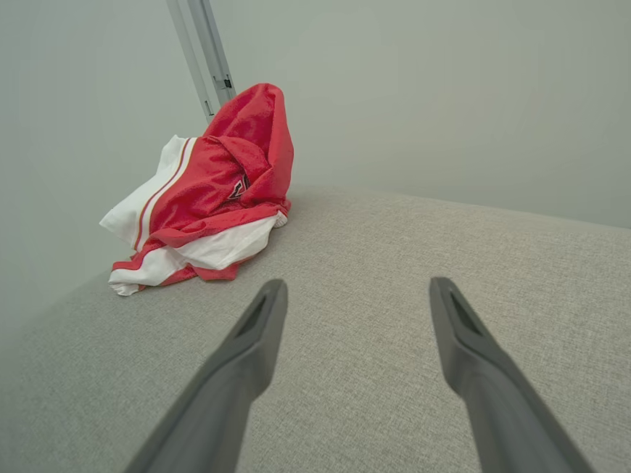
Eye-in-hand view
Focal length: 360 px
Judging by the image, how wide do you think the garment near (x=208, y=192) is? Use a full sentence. The garment near (x=208, y=192) measures 26.8 cm across.
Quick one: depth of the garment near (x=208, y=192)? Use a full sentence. The garment near (x=208, y=192) has a depth from the camera of 38.6 cm.
